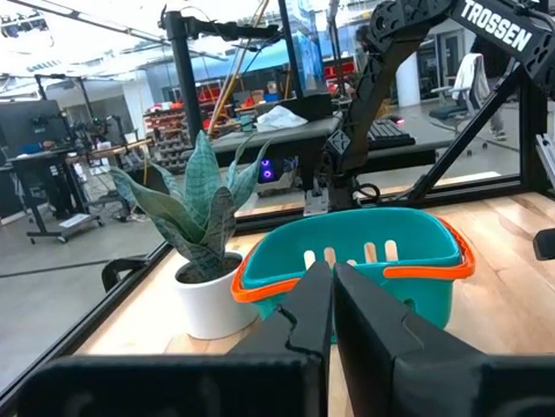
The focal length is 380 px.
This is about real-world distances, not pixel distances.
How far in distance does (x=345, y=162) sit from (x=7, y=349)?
233.0 centimetres

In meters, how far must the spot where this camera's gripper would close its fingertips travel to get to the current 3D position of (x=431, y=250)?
0.400

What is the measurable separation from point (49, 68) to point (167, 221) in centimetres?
507.0

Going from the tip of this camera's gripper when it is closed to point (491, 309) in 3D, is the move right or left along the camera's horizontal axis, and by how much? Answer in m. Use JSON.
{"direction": "right", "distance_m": 0.230}

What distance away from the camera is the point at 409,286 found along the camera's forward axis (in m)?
0.338

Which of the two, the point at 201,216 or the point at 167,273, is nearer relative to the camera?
the point at 201,216

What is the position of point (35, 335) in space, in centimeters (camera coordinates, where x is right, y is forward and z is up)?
(-139.5, 220.9, -73.1)

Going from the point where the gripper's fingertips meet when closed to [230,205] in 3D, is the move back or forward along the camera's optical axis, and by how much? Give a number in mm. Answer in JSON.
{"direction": "forward", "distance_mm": 325}

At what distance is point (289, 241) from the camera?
0.509 meters

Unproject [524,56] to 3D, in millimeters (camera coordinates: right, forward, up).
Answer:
(254, 370, 157)

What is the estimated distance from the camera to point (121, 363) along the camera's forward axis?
0.117 ft

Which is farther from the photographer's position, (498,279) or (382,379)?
(498,279)

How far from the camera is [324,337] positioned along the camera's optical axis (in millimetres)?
63

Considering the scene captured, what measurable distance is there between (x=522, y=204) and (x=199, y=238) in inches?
22.77

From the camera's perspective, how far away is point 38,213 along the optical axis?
4.009 meters

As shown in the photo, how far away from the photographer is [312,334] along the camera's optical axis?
6.4 cm

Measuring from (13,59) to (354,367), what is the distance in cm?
555.1

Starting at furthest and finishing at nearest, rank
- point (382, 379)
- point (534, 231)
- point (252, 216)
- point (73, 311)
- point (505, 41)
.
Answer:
point (73, 311)
point (252, 216)
point (534, 231)
point (505, 41)
point (382, 379)

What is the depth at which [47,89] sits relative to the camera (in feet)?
15.014

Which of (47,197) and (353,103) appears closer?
(353,103)

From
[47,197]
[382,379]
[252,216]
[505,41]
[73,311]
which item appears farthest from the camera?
[47,197]

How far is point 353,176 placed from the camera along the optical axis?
2.514 feet

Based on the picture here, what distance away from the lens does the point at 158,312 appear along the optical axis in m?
0.549

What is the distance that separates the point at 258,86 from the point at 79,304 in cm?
280.9

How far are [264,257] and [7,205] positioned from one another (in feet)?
16.972

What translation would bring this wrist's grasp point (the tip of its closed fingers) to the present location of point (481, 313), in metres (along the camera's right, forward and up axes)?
(0.217, 0.304, -0.099)

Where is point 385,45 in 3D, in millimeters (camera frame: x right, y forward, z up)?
(162, 552, 243)
